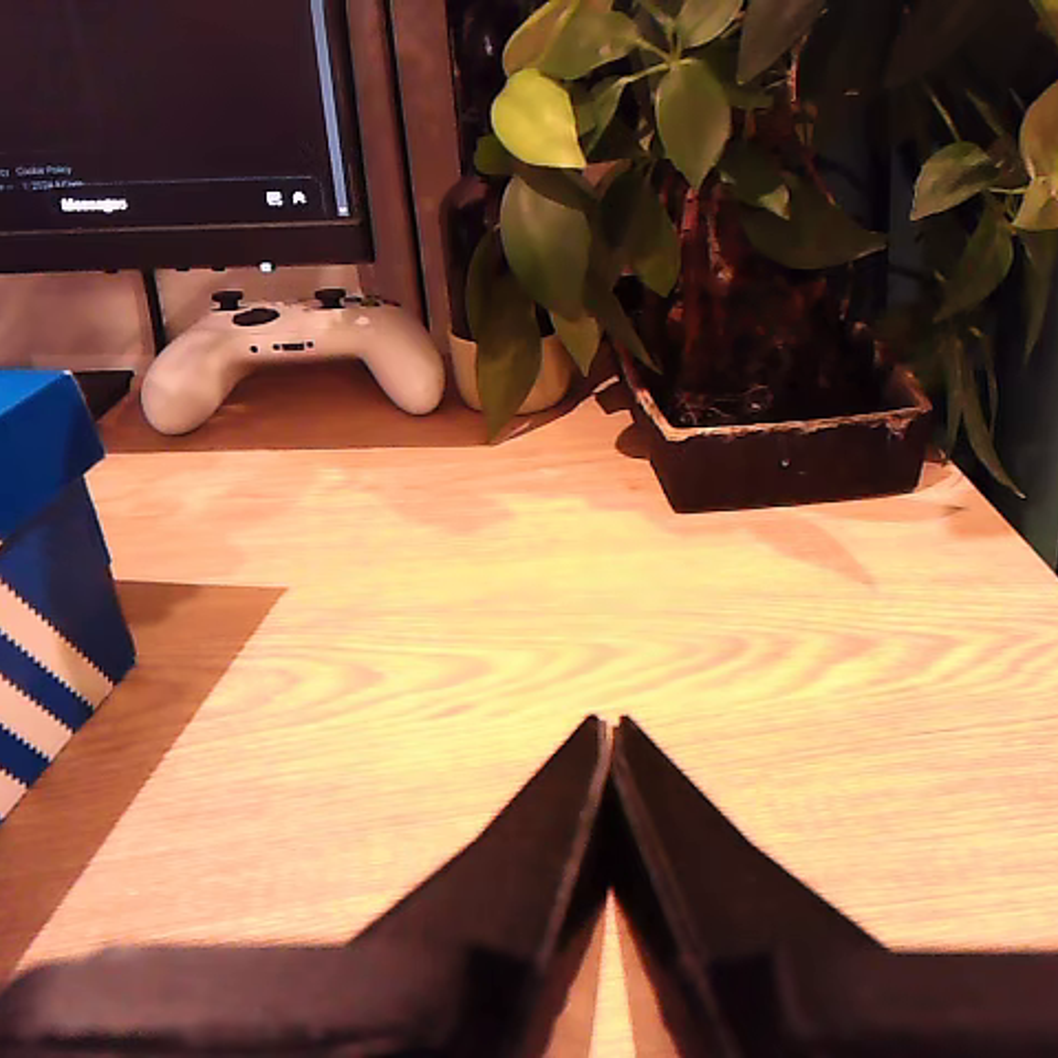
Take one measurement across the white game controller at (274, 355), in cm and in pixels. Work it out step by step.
Physical size ≈ 14.9 cm
Opposite edges: (149, 366), (431, 343)
Apparent size = √((431 - 149)² + (366 - 343)²) = 283 px
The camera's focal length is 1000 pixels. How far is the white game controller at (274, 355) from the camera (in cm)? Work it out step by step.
Distance from the camera = focal length · physical size / apparent size = 1000 · 14.9 / 283 = 52.7 cm
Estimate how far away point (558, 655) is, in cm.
36.8
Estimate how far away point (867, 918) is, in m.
0.267
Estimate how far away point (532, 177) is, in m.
0.405
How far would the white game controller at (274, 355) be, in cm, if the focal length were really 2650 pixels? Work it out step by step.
Distance from the camera = focal length · physical size / apparent size = 2650 · 14.9 / 283 = 139.5 cm
